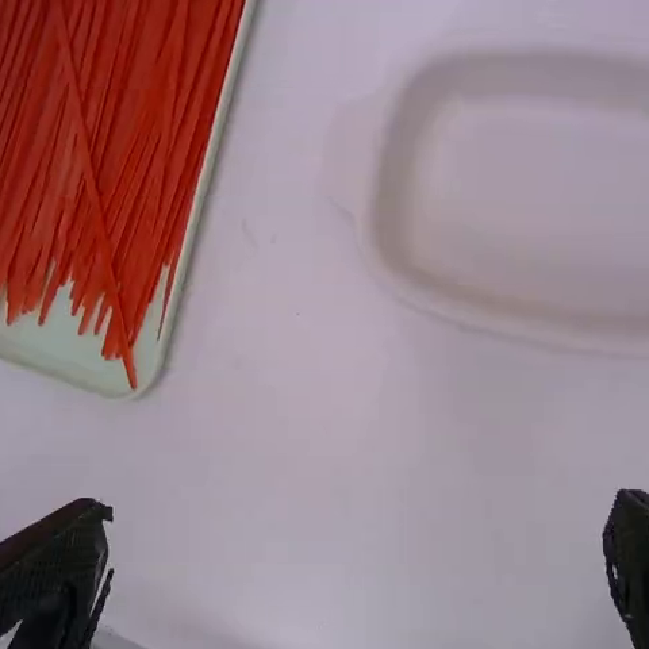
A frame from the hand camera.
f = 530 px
To line the gripper up with the shallow white dish at x=568, y=199, it should move 12cm right and 1cm up.
The forward offset of the shallow white dish at x=568, y=199 from the gripper's fingertips along the tool axis is 22cm.
